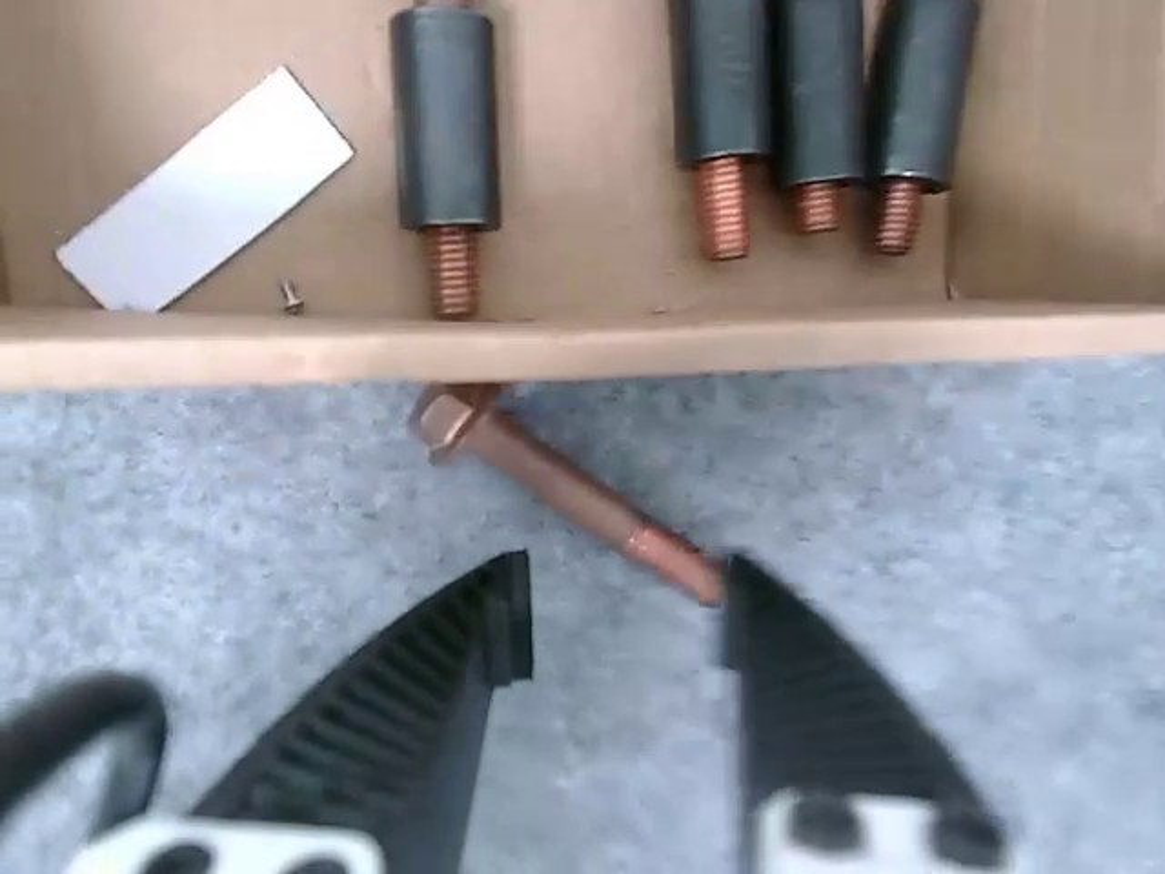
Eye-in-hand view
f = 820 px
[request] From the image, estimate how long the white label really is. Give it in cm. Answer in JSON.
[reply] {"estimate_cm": 5.1}
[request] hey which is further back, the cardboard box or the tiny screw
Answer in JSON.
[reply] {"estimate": "tiny screw"}
